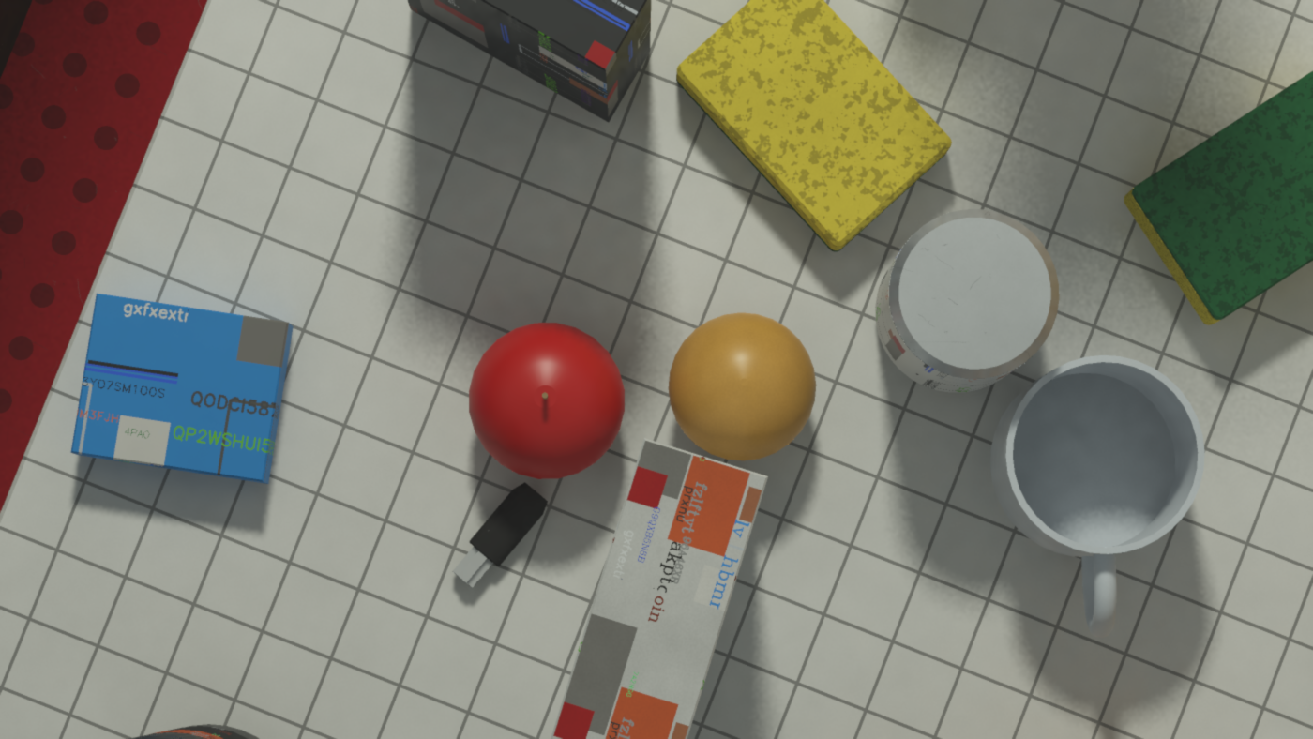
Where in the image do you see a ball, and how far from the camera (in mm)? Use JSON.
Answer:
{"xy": [742, 386], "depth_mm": 1815}

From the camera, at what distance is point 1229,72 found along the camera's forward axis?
1.892m

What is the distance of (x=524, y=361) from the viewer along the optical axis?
182.1 cm

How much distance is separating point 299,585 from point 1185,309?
42.6 centimetres

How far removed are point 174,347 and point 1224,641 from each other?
49.6 centimetres

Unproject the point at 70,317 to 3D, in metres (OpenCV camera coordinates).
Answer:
(-0.384, -0.034, 2.686)

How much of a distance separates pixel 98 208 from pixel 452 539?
2.880 ft

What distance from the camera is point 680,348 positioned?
1843 millimetres

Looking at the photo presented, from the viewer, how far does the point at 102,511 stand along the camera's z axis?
187.7cm

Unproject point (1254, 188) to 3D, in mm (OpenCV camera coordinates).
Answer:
(270, -82, 1850)

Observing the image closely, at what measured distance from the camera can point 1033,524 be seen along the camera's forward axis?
5.919 feet

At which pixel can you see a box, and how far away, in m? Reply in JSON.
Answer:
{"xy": [182, 388], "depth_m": 1.853}

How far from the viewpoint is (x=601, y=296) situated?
1.884 meters

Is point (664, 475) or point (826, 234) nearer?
point (664, 475)

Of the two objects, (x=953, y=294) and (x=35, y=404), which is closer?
(x=953, y=294)

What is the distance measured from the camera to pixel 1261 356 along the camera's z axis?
6.180 ft

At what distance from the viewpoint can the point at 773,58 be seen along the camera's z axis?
1.860m

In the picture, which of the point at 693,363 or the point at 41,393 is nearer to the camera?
the point at 693,363

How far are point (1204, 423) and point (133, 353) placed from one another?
1.607 feet
